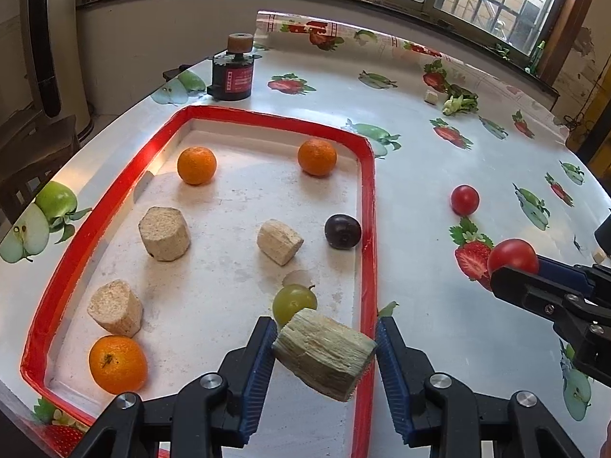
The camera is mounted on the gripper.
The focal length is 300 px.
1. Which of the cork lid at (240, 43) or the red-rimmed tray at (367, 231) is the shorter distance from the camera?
red-rimmed tray
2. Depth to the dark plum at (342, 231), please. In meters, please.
0.219
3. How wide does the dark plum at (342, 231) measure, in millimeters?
28
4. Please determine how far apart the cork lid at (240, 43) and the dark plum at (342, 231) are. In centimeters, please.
28.2
